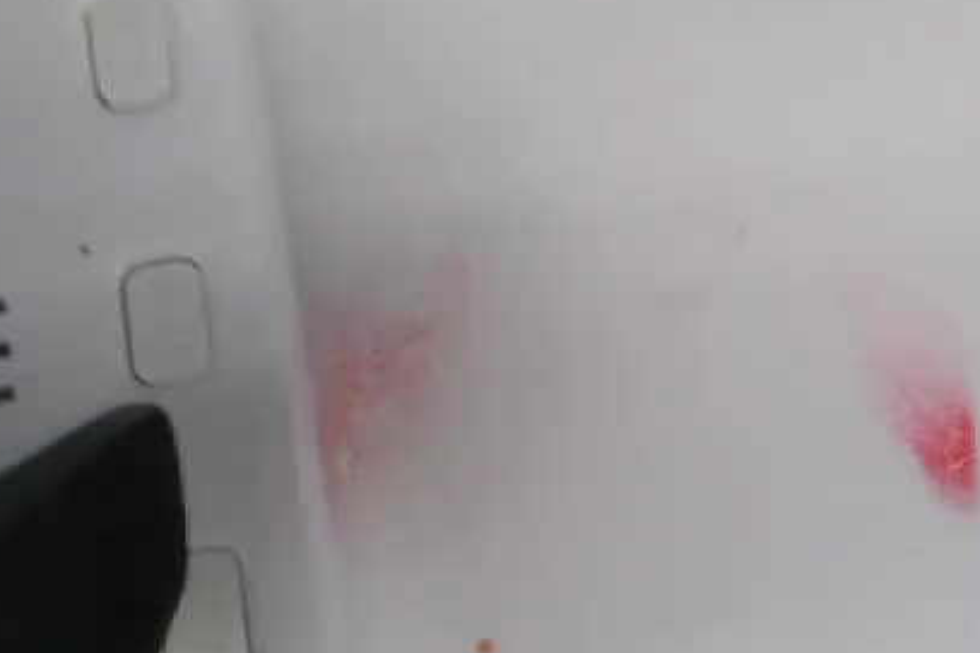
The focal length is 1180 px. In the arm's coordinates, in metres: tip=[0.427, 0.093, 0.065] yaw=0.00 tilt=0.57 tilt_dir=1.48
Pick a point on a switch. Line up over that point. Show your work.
Switch: at (162, 295)
Where the gripper would land: (545, 525)
Error right in the image ≈ -0.059 m
Error up in the image ≈ 0.033 m
Image right, in the arm's axes = (cos(yaw), sin(yaw)) = (cos(0.00), sin(0.00)) = (1.000, 0.000)
Image up, in the arm's axes = (-sin(yaw), cos(yaw)) = (0.000, 1.000)
Move = error right × image right + error up × image up = -0.059 × (1.000, 0.000) + 0.033 × (0.000, 1.000) = (-0.059, 0.033) m
New position = tip + move = (0.427, 0.093) + (-0.059, 0.033) = (0.368, 0.126) m
Length of the move = √((-0.059)² + 0.033²) = 0.068 m
Lined up already (within 0.02 m)? 0.068 ≥ 0.02, so no
